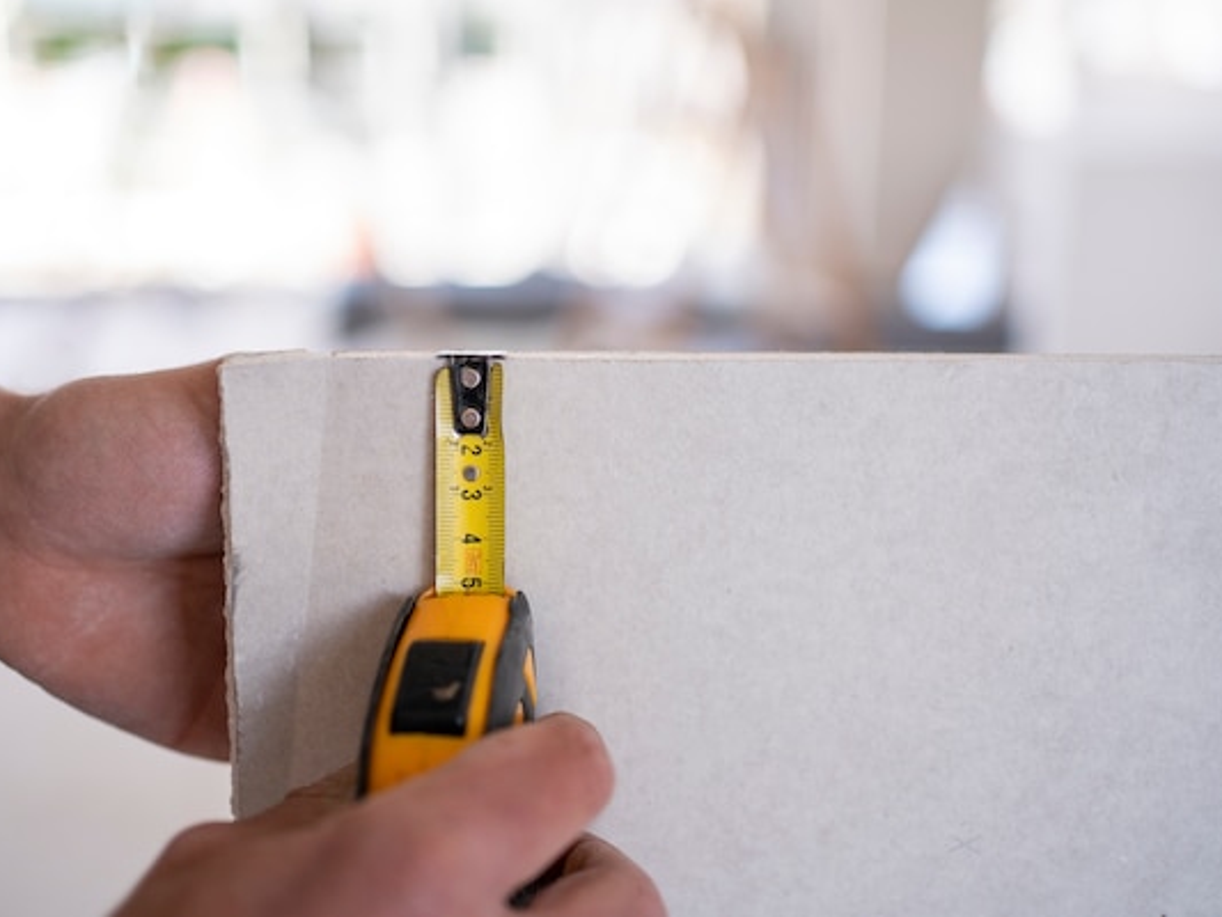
Operator: Looking at the yellow tape measure blade @ 468,477, how wide is it? (Unit: centimetres) Just the number.
Robot: 1.5
Operator: How long is the yellow tape measure blade @ 468,477 please? (Unit: centimetres) Just the number.
Robot: 5.4
